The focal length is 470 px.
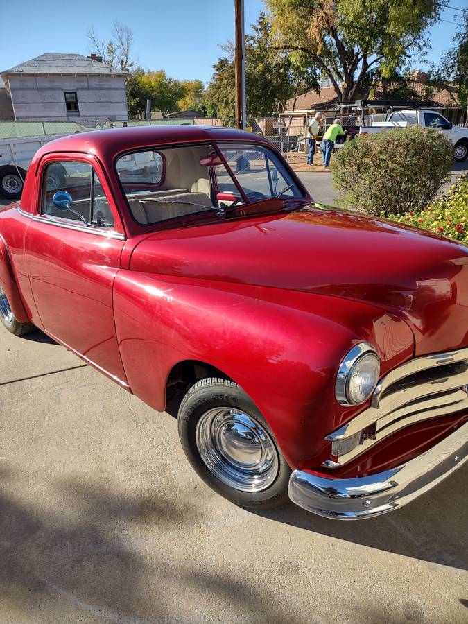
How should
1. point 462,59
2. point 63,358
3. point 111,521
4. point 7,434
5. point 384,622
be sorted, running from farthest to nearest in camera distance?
point 462,59 > point 63,358 > point 7,434 > point 111,521 > point 384,622

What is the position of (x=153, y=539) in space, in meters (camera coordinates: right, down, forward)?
(-0.38, 1.06, 2.18)

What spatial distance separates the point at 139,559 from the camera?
2094 millimetres

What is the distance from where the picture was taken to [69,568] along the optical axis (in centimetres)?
206

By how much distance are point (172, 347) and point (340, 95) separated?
31556 millimetres

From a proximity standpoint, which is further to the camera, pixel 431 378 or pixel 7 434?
pixel 7 434

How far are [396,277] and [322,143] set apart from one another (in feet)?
46.7

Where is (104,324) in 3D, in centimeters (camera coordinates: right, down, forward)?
(-73, 7, 265)

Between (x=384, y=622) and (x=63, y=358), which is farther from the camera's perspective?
(x=63, y=358)

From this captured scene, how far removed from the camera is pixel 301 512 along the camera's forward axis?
7.68 ft

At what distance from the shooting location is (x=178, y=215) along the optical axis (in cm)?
280

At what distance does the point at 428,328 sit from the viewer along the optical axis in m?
2.05

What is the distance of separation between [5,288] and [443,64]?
33.5 meters

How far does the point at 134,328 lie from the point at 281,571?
1.31m

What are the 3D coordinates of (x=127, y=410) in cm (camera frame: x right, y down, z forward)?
(-72, 66, 316)

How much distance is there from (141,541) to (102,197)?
1856 mm

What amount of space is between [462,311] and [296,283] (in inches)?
31.9

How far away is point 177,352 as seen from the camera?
2.16 metres

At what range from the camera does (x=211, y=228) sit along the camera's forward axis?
263 centimetres

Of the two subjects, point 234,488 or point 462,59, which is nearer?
point 234,488

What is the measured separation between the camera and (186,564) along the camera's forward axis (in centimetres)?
207

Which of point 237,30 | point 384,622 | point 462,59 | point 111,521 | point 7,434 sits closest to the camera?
point 384,622

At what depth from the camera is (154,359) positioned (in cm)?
233
